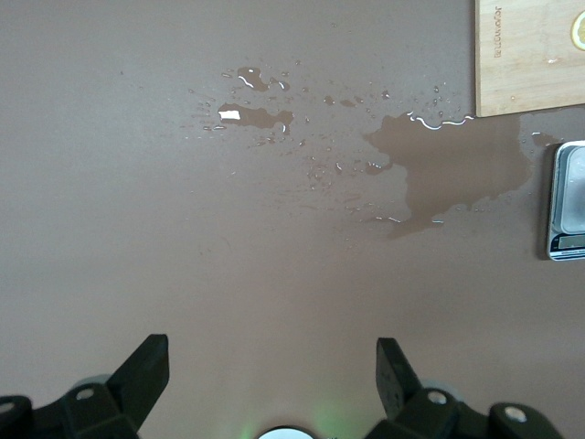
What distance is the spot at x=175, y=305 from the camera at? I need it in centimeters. 63.4
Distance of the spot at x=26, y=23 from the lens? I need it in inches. 20.4
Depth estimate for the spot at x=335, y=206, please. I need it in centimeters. 59.7
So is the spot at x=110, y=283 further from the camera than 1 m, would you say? no
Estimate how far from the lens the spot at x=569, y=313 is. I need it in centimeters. 66.0
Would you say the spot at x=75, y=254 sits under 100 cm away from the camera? yes
